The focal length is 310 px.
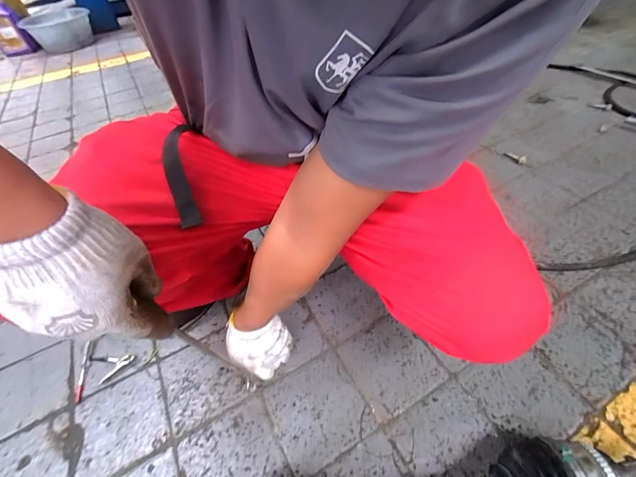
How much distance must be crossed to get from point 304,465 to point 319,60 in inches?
21.04

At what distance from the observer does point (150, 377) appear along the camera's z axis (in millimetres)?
578

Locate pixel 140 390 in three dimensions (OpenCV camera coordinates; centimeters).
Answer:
(-32.5, 27.7, 56.4)

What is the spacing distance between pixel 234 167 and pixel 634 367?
28.85 inches

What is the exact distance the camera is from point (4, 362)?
0.627 m

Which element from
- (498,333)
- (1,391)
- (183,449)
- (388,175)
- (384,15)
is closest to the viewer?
(384,15)

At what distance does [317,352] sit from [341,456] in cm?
16.7

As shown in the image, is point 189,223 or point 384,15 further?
point 189,223

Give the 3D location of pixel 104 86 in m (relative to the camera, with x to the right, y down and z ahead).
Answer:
(-1.094, -0.781, 1.582)

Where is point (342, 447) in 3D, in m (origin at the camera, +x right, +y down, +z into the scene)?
(0.038, 0.328, 0.484)

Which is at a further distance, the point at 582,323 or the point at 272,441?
the point at 582,323

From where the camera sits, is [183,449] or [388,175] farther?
[183,449]

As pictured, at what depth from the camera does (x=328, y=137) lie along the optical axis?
9.68 inches

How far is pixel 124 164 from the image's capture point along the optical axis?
364 mm

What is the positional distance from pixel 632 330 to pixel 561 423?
10.05 inches

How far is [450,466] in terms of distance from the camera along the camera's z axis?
457 millimetres

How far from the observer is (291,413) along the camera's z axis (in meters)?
0.521

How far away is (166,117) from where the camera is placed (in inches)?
17.91

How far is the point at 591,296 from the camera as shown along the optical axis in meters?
0.626

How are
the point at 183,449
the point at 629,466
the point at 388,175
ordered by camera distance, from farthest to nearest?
1. the point at 183,449
2. the point at 629,466
3. the point at 388,175

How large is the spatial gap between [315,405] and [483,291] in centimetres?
34.7

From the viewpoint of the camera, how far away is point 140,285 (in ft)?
0.872

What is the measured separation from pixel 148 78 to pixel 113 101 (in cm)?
27.7
